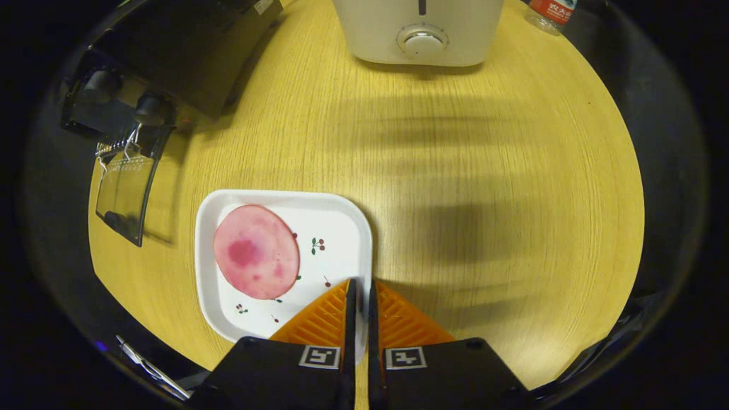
Work out how far the flat round slice at <255, 250> is from the camera's viewpoint. Measure in cm. Tell me briefly.
Looks like 16.4 centimetres.
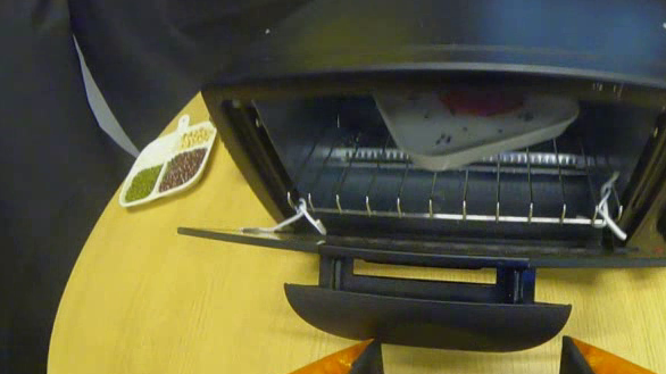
Work out how far point <226, 207> is from the camera's viewpoint. Measure in cm. Tell me briefly.
Looks like 36.9 centimetres.
